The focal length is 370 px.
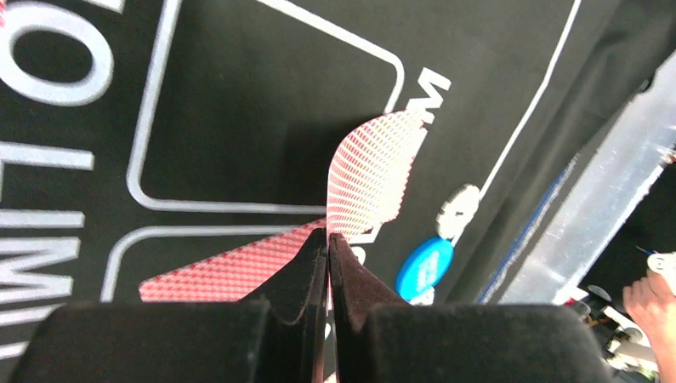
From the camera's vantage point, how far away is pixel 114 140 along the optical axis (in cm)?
9.8

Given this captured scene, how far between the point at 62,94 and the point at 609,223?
0.757m

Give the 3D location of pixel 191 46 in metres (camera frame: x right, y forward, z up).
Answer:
(-0.039, 0.098, 0.039)

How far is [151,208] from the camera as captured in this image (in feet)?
0.374

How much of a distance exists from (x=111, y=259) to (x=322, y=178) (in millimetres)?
80

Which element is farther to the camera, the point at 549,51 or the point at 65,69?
the point at 549,51

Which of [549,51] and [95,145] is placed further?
[549,51]

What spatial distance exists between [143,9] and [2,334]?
101mm

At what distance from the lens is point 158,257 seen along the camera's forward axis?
12.4 centimetres

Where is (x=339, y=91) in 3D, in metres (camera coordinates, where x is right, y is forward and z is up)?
(0.001, 0.136, 0.037)

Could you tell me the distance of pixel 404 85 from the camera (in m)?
0.155

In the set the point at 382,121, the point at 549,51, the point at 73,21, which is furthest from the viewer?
the point at 549,51

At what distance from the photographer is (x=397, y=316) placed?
0.033 m

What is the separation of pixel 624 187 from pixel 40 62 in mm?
685

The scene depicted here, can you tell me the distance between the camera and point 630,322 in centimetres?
90.6

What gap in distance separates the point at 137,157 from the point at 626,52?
1.110 ft

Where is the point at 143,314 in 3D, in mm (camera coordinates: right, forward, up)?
(-18, 33, -11)

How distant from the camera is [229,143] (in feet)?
0.390

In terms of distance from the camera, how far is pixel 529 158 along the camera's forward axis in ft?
0.909

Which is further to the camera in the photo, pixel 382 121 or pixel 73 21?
pixel 382 121

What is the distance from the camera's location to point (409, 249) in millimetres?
232

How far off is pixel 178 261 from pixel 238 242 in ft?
0.074

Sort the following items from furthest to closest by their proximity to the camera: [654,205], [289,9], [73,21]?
[654,205], [289,9], [73,21]
